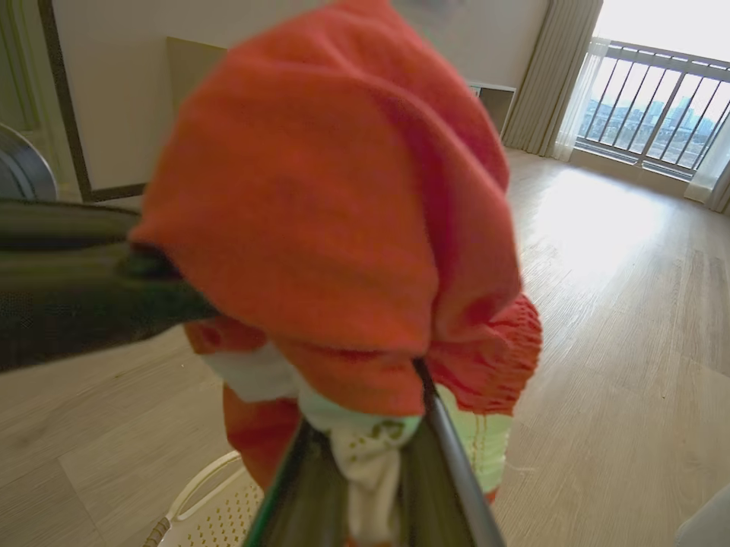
Can you tell how far pixel (x=107, y=95) is from the camera? Roughly is fine. Tell me briefly. Answer: I'd estimate 1166 millimetres.
Under 2200 millimetres from the camera, pixel (x=123, y=120)? Reply YES or NO. Answer: YES.
Quick one: depth of pixel (x=585, y=95)? Roughly is fine. Tell me briefly. Answer: 2986 millimetres, roughly.
Is it the case that pixel (x=132, y=362) lies farther from the camera than pixel (x=484, y=61)? Reply YES or NO. Answer: NO.
Pixel (x=132, y=362) is how far from pixel (x=670, y=523)? Roughly is fine. Tell me briefly. Answer: Best guess: 991 millimetres.
